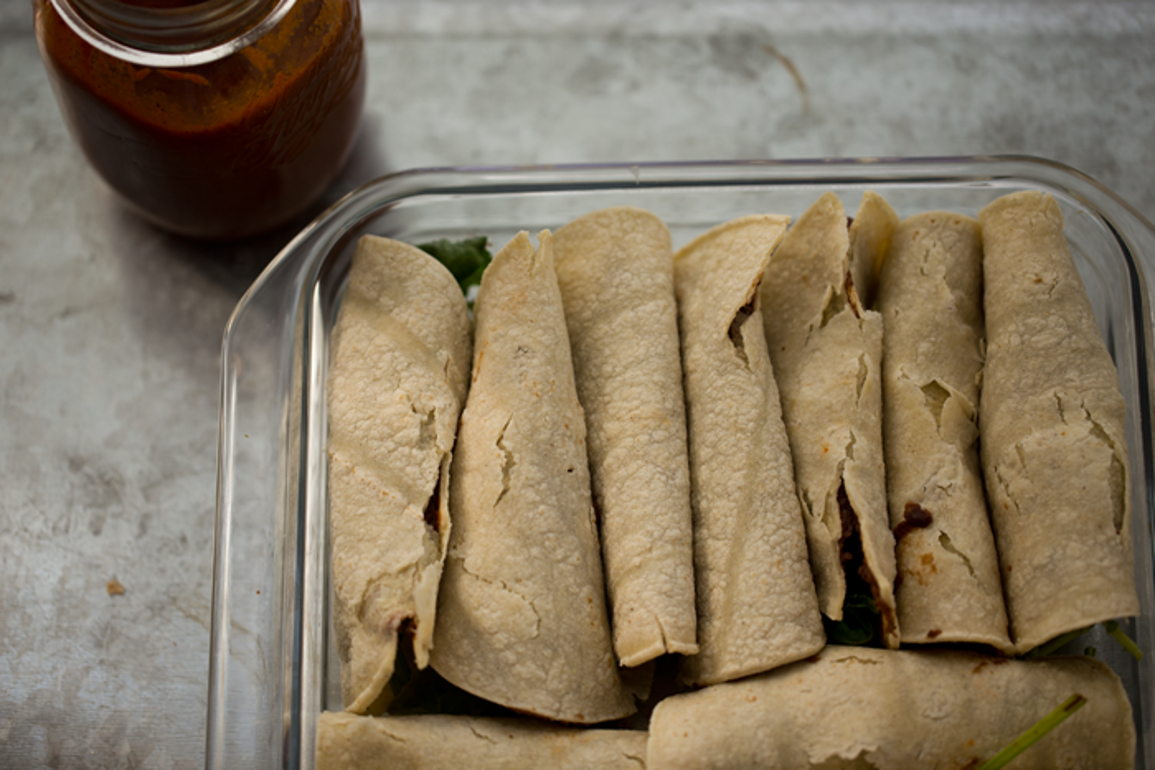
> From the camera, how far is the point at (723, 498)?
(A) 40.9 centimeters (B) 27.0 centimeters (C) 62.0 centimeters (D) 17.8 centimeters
A
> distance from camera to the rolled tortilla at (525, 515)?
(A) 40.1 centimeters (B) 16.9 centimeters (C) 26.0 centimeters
A
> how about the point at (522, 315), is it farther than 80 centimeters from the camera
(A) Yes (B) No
B
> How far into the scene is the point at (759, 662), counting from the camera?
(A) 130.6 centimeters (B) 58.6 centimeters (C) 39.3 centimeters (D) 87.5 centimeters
C
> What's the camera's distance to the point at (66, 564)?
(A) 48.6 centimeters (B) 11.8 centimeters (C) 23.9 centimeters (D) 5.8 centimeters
A
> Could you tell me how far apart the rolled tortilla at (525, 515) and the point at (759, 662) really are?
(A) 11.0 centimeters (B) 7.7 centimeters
B
